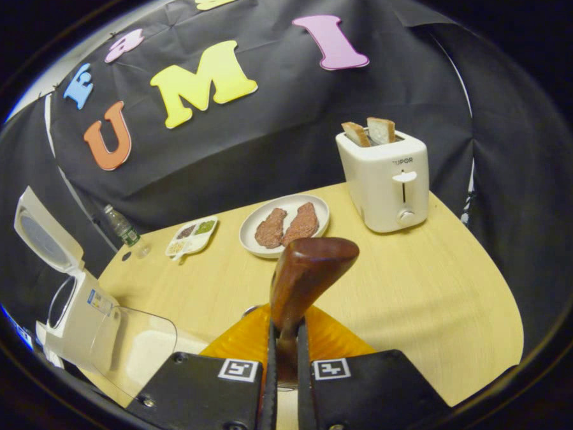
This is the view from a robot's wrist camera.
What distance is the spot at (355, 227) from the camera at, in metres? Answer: 0.378 metres.
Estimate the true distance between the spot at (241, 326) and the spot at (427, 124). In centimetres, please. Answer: Best guess: 78.7 centimetres.
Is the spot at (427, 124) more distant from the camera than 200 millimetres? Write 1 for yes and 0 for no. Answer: 1
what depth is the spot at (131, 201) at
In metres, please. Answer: 0.717 metres.
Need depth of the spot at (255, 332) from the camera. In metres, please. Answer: 0.097 metres or so.
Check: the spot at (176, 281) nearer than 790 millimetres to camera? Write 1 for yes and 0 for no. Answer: 1
